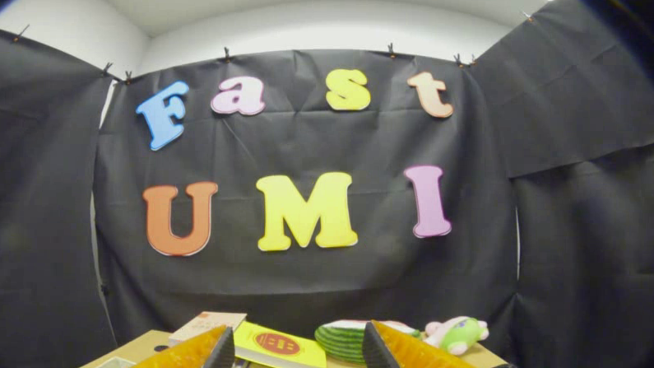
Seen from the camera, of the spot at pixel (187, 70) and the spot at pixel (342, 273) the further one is the spot at pixel (187, 70).
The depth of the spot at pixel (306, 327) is 0.80 m.
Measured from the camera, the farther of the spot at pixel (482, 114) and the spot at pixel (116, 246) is the spot at pixel (482, 114).
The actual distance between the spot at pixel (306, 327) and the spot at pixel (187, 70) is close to 1.37 m.
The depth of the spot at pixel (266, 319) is 0.80 m.
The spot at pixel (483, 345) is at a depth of 0.80 m.
